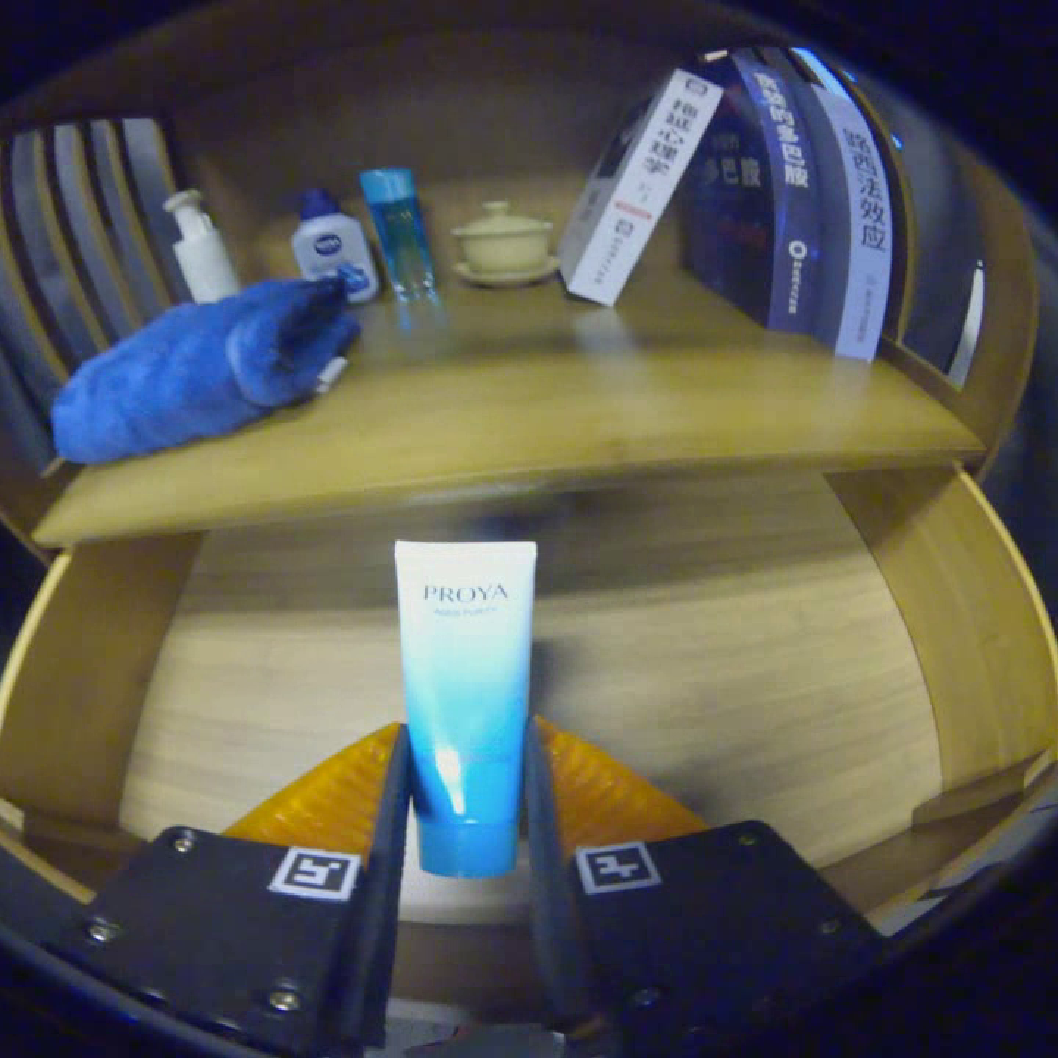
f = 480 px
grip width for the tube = 1.3 in
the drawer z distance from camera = 9.5 in
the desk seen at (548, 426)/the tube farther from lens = The desk
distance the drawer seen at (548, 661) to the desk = 5.3 in
